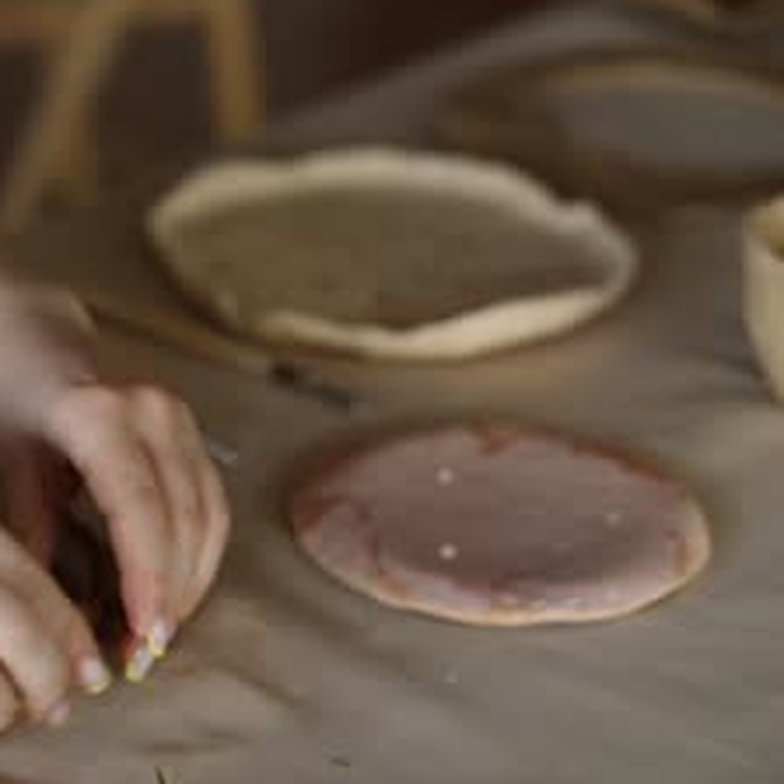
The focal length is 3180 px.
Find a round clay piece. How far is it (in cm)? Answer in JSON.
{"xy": [502, 526], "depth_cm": 111.2}
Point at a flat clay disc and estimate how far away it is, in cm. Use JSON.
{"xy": [386, 253], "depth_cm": 130.6}
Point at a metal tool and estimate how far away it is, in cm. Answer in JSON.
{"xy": [218, 348], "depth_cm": 123.5}
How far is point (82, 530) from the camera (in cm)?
111.1
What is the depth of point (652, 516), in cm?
111.0
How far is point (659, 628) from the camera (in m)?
1.069
